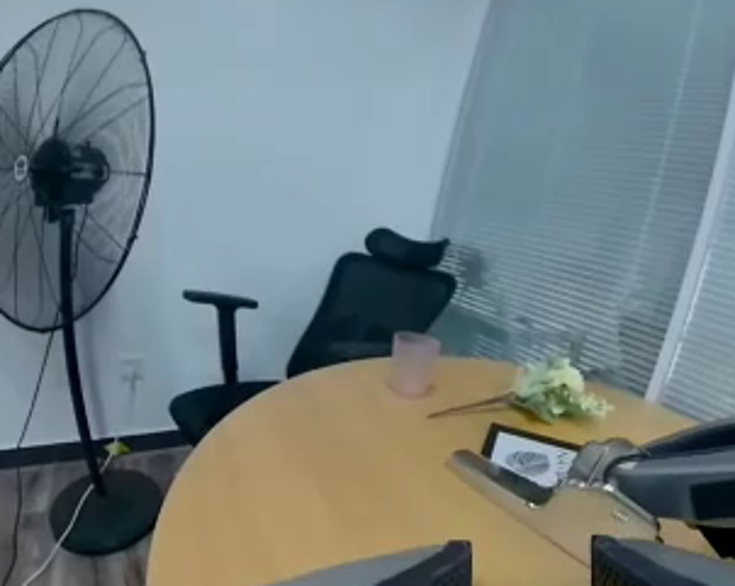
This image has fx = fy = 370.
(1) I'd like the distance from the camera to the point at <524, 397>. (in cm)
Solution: About 57.6 cm.
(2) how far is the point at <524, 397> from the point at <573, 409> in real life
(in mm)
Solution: About 103 mm.
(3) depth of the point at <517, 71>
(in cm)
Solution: About 130.7 cm.
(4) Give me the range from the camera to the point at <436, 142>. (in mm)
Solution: About 1609 mm.
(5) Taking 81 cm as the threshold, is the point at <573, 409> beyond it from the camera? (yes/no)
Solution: No.
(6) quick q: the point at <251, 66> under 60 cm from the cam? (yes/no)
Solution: No.
